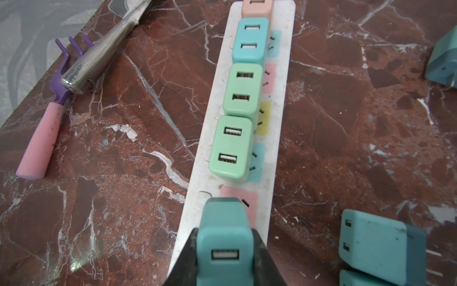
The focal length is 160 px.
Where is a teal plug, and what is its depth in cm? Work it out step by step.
Position in the image: (224, 236)
Endpoints: (196, 241), (253, 241)
Apparent span = 253 - 196 = 57 px
Real span ≈ 2.5 cm
Depth = focal length × real span / apparent span = 160 × 2.5 / 57 = 7.0 cm
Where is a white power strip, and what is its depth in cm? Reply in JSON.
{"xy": [205, 183], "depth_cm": 15.2}
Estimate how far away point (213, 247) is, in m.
0.070
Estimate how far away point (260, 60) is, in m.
0.126
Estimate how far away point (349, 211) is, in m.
0.140
